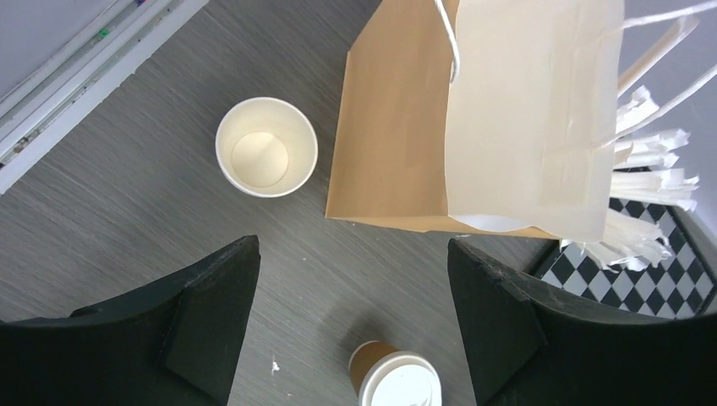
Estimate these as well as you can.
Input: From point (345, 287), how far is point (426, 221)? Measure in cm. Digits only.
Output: 24.6
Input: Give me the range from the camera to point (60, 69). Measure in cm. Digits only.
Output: 37.5
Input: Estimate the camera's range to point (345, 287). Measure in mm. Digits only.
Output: 450
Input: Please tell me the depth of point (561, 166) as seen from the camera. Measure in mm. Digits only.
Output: 206
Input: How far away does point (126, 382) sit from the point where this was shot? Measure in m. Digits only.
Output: 0.065
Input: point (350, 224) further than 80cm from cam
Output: No
